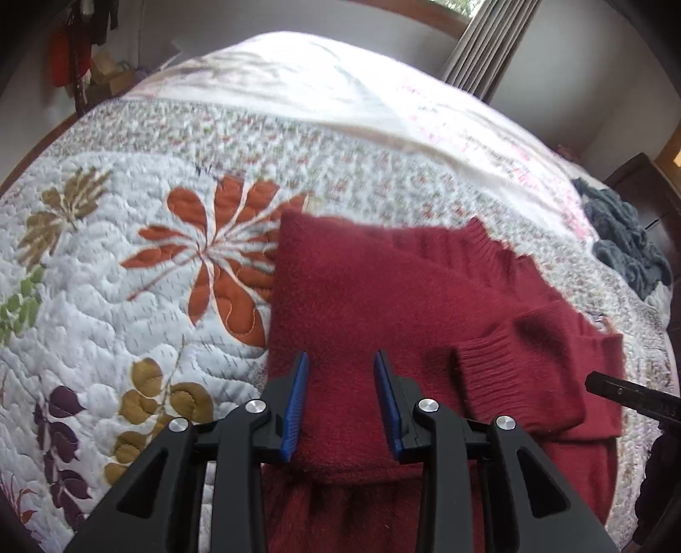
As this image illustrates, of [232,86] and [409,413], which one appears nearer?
[409,413]

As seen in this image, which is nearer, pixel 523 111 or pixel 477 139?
pixel 477 139

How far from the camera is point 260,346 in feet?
0.484

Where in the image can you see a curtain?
[481,43]

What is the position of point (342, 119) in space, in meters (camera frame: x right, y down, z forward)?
(0.004, -0.265, 0.346)

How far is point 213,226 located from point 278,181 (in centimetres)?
8.8

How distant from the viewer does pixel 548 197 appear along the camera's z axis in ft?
1.532

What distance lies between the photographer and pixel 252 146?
0.252 m

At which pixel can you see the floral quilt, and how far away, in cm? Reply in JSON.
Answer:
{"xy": [128, 255], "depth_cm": 13.7}

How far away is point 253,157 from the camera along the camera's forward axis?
0.243 m

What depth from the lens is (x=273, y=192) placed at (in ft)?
0.733

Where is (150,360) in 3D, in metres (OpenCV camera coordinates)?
(-0.107, 0.040, 0.114)

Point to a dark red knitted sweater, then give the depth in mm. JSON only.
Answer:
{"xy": [383, 298], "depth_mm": 169}

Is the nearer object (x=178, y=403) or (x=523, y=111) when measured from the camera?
(x=178, y=403)

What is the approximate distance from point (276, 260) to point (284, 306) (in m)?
0.037

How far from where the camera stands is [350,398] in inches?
5.14

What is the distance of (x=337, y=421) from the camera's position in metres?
0.122

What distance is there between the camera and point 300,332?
14.5 centimetres

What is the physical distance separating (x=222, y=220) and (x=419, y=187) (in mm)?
231

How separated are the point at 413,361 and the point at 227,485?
0.129 meters

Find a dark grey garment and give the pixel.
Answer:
(622, 238)
